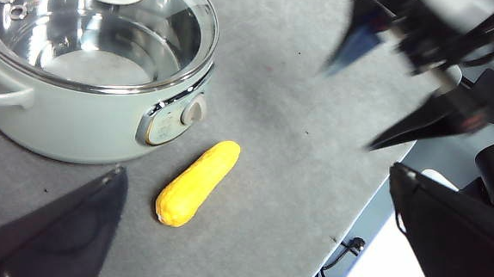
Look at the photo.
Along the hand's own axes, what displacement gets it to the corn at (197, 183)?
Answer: You'd move 6.8 centimeters to the left, 16.6 centimeters down and 25.5 centimeters forward.
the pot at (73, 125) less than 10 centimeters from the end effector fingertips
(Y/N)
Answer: N.
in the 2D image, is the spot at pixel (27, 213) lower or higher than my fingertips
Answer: In the 2D image, the spot at pixel (27, 213) appears lower than the fingertips.
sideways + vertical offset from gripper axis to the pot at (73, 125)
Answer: To center the pot at (73, 125) on the tool axis, the gripper moves 17.0 centimeters to the left and 7.7 centimeters down.
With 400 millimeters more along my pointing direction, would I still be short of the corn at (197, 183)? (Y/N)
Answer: N.
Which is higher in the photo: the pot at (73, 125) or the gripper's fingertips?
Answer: In the photo, the pot at (73, 125) appears higher than the gripper's fingertips.
